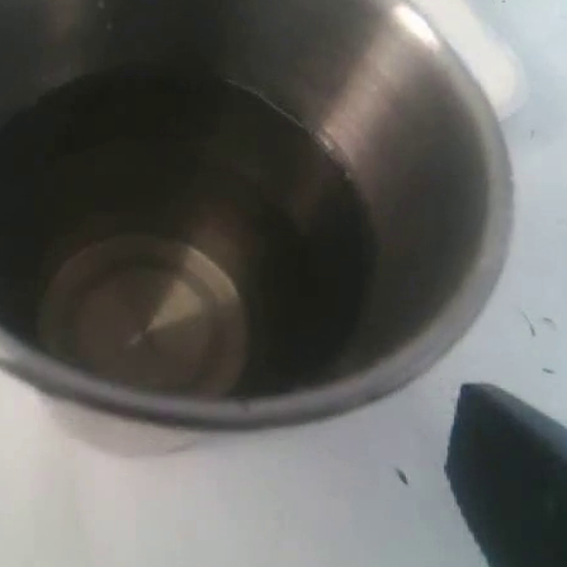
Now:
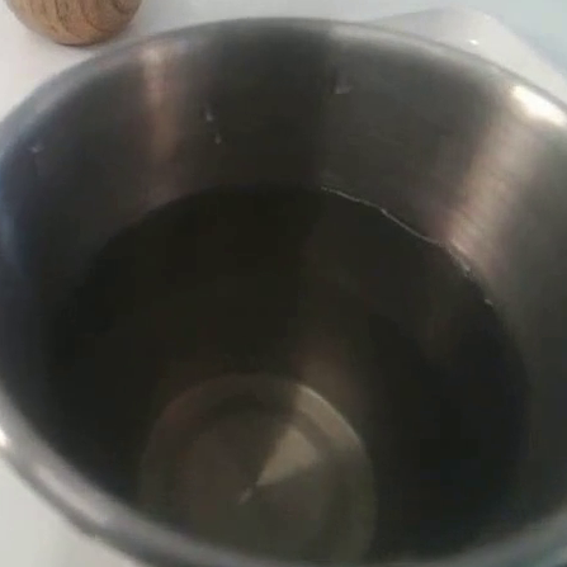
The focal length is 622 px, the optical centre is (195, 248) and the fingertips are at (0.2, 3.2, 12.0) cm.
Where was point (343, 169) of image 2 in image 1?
[230, 57]
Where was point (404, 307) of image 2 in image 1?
[281, 180]
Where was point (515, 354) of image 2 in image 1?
[366, 223]
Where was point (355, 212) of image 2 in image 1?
[241, 99]
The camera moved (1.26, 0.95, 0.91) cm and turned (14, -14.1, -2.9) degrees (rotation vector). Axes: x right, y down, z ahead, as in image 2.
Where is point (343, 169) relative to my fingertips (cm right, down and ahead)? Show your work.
In image 1: (230, 57)
Lens distortion: small
Corrected for the turn = (230, 57) rotated by (-14, 14.1, 2.9) degrees = (391, 216)
Disparity in x = 391 − 343 = 48 px
Pixels from centre = 391 − 195 = 196 px
Depth = (focal length × move right − pixels from centre × move ahead) / disparity = (622 × 1.26 − 196 × 0.91) / 48 = (783.72 − 178.36) / 48 = 605.36 / 48 = 12.6 cm
Right of the camera = (x − centre x) × depth / focal length = (343 − 195) × 12.6 / 622 = 3.0 cm
Down from the camera = (y − centre y) × depth / focal length = (169 − 248) × 12.6 / 622 = -1.6 cm
Offset = (right, down, depth) − fingertips = (3.0, -1.6, 12.6) − (0.2, 3.2, 12.0) = (2.8, -4.8, 0.6) cm
Would closing now pinch that exact spot? no
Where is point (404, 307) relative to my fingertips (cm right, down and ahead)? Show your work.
In image 1: (281, 180)
Lens distortion: small
Corrected for the turn = (281, 180) rotated by (-14, 14.1, 2.9) degrees = (447, 343)
Disparity in x = 447 − 404 = 43 px
Pixels from centre = 447 − 195 = 252 px
Depth = (focal length × move right − pixels from centre × move ahead) / disparity = (622 × 1.26 − 252 × 0.91) / 43 = (783.72 − 229.32) / 43 = 554.4 / 43 = 12.9 cm
Right of the camera = (x − centre x) × depth / focal length = (404 − 195) × 12.9 / 622 = 4.3 cm
Down from the camera = (y − centre y) × depth / focal length = (307 − 248) × 12.9 / 622 = 1.2 cm
Offset = (right, down, depth) − fingertips = (4.3, 1.2, 12.9) − (0.2, 3.2, 12.0) = (4.1, -2.0, 0.9) cm
Would closing now pinch that exact spot? no
